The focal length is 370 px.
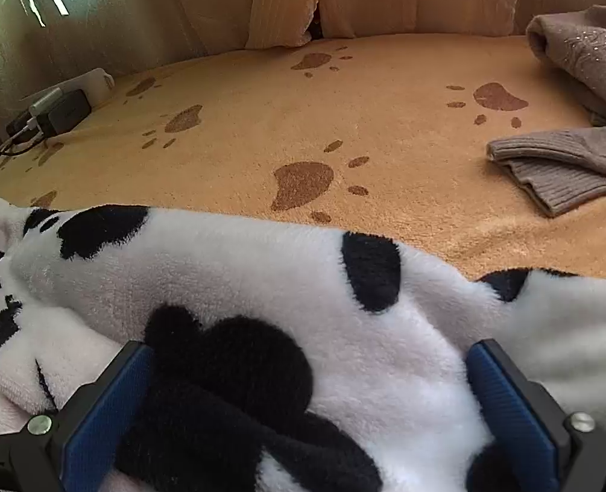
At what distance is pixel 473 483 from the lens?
0.071 metres

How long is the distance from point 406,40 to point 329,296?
33.1 centimetres

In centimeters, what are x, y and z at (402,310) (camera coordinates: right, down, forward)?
(2.7, 1.8, 9.8)

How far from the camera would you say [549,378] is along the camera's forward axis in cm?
8.8

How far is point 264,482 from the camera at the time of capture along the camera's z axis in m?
0.071

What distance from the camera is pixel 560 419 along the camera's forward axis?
0.204 feet

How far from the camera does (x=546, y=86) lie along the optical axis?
0.746 ft

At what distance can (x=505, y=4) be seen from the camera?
265mm

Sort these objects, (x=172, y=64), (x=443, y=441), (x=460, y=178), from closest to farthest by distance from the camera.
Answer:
(x=443, y=441), (x=460, y=178), (x=172, y=64)

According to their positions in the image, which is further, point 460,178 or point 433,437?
point 460,178

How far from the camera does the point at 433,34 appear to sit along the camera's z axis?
1.061ft

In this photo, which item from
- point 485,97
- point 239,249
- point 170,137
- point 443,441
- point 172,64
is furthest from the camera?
point 172,64

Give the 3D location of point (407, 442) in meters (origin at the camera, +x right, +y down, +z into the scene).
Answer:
(0.026, 0.049, 0.081)

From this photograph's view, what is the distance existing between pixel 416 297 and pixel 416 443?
0.042 metres

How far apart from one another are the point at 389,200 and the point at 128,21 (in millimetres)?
452

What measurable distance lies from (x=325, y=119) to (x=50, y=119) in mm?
360

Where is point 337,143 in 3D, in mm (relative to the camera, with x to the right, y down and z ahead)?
(22, -65, 228)

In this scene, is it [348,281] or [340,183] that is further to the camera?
[340,183]

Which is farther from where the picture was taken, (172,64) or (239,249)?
(172,64)

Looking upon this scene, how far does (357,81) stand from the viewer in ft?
0.924

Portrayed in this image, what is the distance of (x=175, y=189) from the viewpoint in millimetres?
237

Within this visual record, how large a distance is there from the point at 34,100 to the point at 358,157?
55.9 cm

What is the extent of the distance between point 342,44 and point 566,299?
1.128 ft
